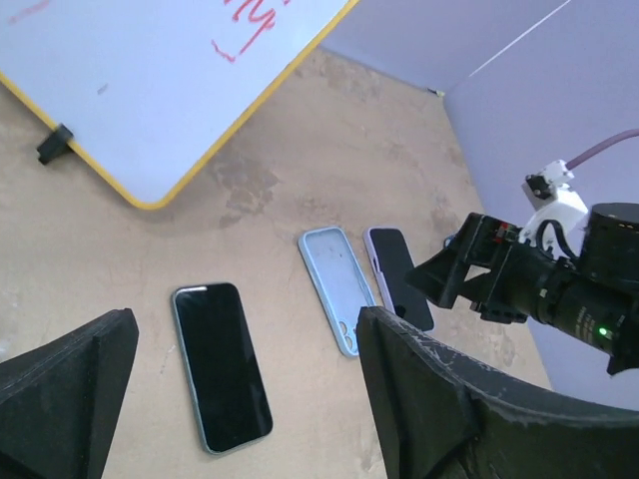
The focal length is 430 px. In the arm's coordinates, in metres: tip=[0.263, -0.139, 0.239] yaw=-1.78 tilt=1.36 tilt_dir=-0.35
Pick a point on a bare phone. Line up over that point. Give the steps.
Bare phone: at (216, 343)
Going straight down, the gripper lands at: (93, 399)
Gap right in the picture ~ 0.097 m
Gap up in the picture ~ 0.055 m
Picture right, in the arm's axes = (cos(yaw), sin(yaw)) = (cos(-1.78), sin(-1.78)) = (-0.208, -0.978)
Picture up, in the arm's axes = (-sin(yaw), cos(yaw)) = (0.978, -0.208)
Move = gap right * picture right + gap up * picture up = 0.097 * (-0.208, -0.978) + 0.055 * (0.978, -0.208) = (0.034, -0.106) m
New position = tip + move = (0.263, -0.139) + (0.034, -0.106) = (0.297, -0.245) m
Distance to move = sqrt(0.034**2 + (-0.106)**2) = 0.111 m
Already lined up (within 0.02 m)? 0.111 >= 0.02, so no
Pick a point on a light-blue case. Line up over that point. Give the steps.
Light-blue case: at (327, 253)
Going straight down, the gripper lands at: (93, 399)
Gap right in the picture ~ 0.240 m
Gap up in the picture ~ 0.186 m
Picture right, in the arm's axes = (cos(yaw), sin(yaw)) = (cos(-1.78), sin(-1.78)) = (-0.208, -0.978)
Picture up, in the arm's axes = (-sin(yaw), cos(yaw)) = (0.978, -0.208)
Move = gap right * picture right + gap up * picture up = 0.240 * (-0.208, -0.978) + 0.186 * (0.978, -0.208) = (0.132, -0.273) m
New position = tip + move = (0.263, -0.139) + (0.132, -0.273) = (0.395, -0.412) m
Distance to move = sqrt(0.132**2 + (-0.273)**2) = 0.303 m
Already lined up (within 0.02 m)? 0.303 >= 0.02, so no
